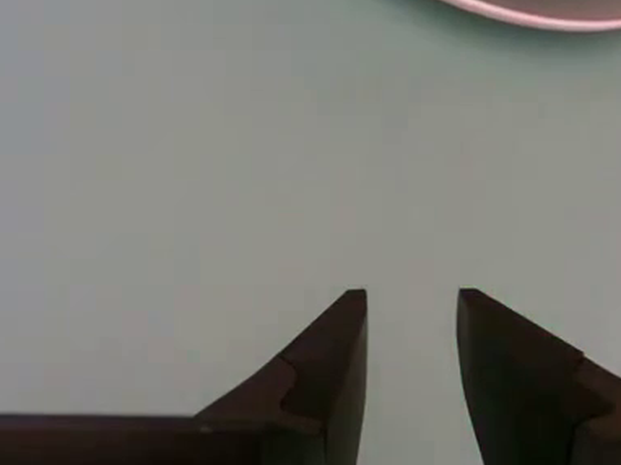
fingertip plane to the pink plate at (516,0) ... 5.5 in
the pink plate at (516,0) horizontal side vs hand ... right
